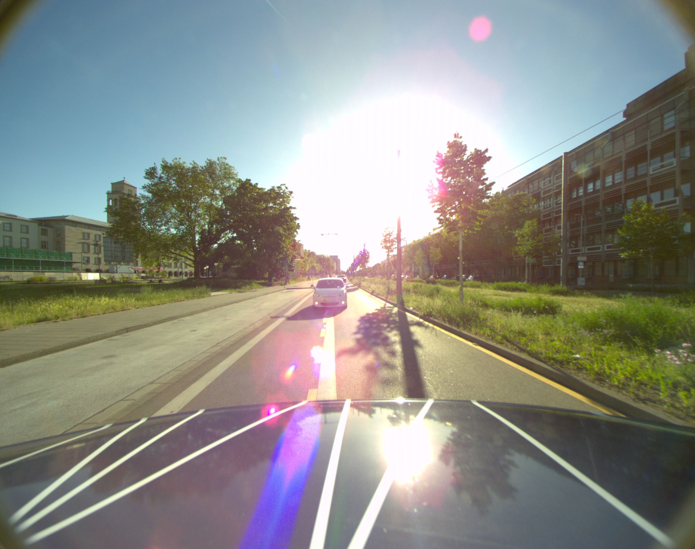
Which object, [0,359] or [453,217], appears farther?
[453,217]

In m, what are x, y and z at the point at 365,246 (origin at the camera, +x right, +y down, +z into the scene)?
(2.50, -4.68, 37.67)

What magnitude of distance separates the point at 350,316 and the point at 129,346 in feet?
22.0

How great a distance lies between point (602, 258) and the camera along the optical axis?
32.6 meters

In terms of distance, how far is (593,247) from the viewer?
33870 millimetres

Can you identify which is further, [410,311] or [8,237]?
[8,237]

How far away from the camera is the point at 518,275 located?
50.5 m

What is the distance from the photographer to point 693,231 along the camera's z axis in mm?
24848

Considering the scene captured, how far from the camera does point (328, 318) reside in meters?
9.65

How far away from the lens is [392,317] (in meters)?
9.32

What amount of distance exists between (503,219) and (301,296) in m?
37.2

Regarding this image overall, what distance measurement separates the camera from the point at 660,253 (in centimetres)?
2211

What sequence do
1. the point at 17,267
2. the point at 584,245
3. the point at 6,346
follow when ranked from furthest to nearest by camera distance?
the point at 17,267
the point at 584,245
the point at 6,346

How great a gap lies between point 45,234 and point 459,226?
120 m

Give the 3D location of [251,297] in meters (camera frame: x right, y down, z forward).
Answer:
(-6.95, 1.42, 17.43)

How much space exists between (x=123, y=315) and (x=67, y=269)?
300ft

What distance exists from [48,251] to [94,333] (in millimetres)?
92673

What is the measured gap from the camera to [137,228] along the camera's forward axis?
37.9m

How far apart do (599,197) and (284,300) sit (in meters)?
43.0

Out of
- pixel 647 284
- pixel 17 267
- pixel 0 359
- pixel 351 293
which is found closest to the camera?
pixel 0 359

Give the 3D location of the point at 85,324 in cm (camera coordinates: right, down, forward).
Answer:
(-810, 146, 751)

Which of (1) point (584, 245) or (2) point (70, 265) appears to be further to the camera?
(2) point (70, 265)

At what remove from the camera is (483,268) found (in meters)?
69.0
